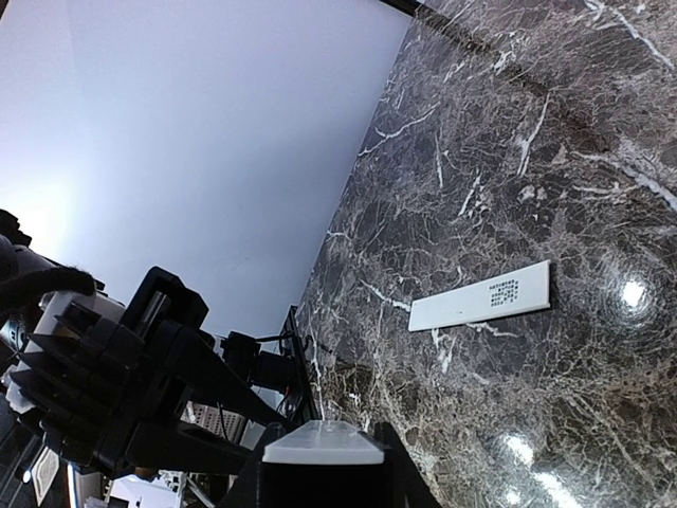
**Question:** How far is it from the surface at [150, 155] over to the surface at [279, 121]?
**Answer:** 27.2 cm

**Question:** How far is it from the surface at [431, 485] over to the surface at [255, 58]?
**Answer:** 73.7 cm

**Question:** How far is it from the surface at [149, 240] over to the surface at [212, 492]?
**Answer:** 357.0 cm

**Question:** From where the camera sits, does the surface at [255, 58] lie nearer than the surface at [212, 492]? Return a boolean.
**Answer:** True

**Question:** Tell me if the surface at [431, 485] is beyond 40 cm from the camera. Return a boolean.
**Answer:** False

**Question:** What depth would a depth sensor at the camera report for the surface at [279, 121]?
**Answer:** 68.5 cm

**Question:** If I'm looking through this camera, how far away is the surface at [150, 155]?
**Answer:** 65.6 cm

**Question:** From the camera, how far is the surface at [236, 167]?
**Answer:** 69.4 cm

